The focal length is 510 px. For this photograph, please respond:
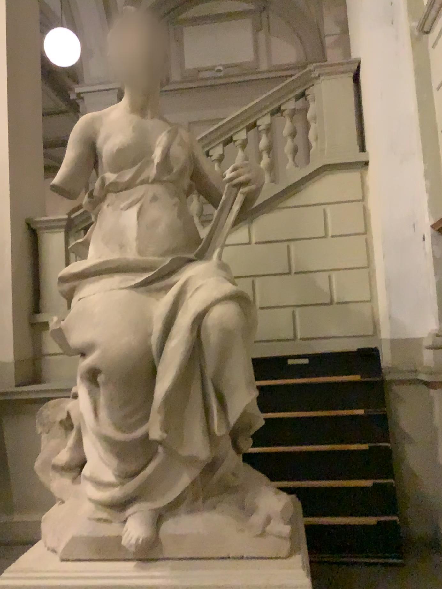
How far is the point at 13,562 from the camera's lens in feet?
8.96

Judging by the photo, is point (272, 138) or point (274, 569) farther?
point (272, 138)

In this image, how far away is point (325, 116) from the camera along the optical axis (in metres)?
4.69

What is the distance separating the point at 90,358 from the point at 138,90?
5.57ft

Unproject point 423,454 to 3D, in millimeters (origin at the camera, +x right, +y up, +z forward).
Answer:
(1571, -1241, 3978)

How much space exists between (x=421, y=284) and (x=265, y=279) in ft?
4.27

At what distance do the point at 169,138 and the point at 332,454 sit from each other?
2571 millimetres

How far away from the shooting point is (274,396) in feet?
13.2

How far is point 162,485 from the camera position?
8.54 feet

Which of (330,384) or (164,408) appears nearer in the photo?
(164,408)

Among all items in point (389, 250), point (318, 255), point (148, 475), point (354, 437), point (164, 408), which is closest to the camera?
point (164, 408)

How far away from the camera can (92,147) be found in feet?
10.1

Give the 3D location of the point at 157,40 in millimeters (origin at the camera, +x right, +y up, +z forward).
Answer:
(-388, 1556, 3114)

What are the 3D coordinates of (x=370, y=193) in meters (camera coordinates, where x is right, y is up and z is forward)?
(1.27, 0.86, 4.33)

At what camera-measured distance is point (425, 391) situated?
13.1ft

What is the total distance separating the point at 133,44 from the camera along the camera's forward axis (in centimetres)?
310

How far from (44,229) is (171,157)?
2.19 metres

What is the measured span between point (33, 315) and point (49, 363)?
474mm

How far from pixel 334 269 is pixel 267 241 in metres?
0.65

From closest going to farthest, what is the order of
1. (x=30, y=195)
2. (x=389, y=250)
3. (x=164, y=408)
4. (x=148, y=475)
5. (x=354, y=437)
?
1. (x=164, y=408)
2. (x=148, y=475)
3. (x=354, y=437)
4. (x=389, y=250)
5. (x=30, y=195)

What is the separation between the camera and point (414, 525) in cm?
394

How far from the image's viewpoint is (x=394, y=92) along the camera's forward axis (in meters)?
4.21
